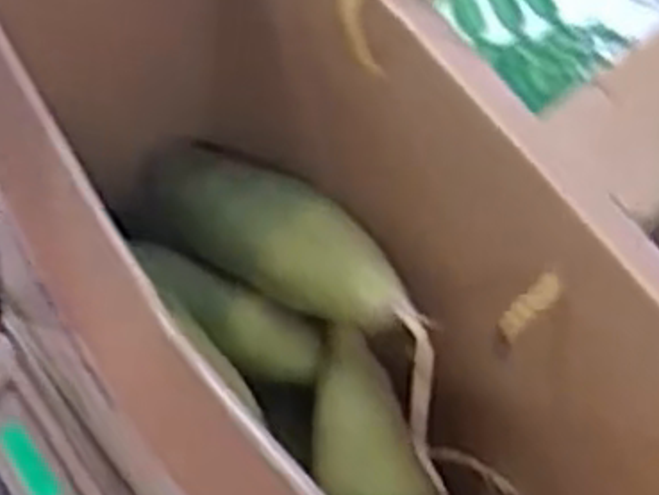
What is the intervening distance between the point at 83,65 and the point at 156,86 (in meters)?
0.04

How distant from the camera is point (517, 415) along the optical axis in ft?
1.85

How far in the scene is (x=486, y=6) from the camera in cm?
84.8

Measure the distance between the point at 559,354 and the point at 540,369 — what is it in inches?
0.74

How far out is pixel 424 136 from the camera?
515 mm

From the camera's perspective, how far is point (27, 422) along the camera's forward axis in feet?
2.33

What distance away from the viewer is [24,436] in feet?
2.34

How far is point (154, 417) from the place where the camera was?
18.54 inches

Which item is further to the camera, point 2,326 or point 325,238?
point 2,326

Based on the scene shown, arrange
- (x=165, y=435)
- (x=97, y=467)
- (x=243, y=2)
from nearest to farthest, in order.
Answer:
(x=165, y=435), (x=243, y=2), (x=97, y=467)

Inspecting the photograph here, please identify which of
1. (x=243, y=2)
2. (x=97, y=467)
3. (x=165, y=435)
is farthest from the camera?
(x=97, y=467)

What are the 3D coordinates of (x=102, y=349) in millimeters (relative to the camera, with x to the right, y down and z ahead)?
(-96, 43, 512)

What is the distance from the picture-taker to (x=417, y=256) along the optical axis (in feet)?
1.87

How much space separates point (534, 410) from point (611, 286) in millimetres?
113

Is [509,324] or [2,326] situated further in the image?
[2,326]

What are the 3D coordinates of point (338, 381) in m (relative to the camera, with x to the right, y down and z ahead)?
(0.004, 0.065, 0.585)

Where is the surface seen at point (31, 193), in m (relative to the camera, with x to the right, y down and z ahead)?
(-0.123, -0.022, 0.504)

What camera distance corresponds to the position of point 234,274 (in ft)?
2.04

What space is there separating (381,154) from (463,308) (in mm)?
80

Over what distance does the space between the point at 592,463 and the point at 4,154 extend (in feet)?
0.95

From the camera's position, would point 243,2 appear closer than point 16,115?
No

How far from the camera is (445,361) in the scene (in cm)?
58.5

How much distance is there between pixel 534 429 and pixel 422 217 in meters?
0.11
